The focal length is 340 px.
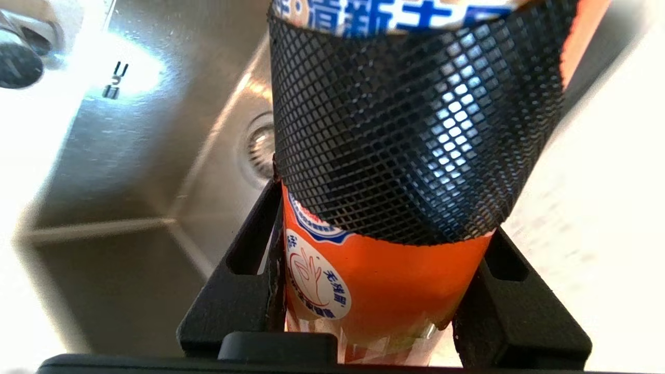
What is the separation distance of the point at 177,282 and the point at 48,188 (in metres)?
0.204

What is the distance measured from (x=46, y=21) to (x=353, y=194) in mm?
434

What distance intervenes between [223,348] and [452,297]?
5.4cm

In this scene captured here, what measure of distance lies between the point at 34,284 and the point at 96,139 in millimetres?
211

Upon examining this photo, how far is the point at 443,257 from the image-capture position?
2.82 inches

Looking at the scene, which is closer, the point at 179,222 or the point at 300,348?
the point at 300,348

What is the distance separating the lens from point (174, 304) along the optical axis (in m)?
0.469

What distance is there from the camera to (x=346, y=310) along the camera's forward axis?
82 mm

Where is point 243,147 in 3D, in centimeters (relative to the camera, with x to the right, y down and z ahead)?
(-13.5, -6.4, 50.3)

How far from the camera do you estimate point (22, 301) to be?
1.432ft

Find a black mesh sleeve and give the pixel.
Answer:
(415, 129)

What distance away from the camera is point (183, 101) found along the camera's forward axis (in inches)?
16.89

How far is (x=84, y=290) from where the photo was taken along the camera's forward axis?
417 millimetres

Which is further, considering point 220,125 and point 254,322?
point 220,125

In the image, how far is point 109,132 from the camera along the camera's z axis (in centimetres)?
39.8

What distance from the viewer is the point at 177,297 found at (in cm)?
47.9

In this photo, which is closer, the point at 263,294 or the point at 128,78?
the point at 263,294

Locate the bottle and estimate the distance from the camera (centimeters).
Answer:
(384,291), 7.6 centimeters

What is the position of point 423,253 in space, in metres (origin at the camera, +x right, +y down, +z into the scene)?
(0.019, 0.013, 0.070)
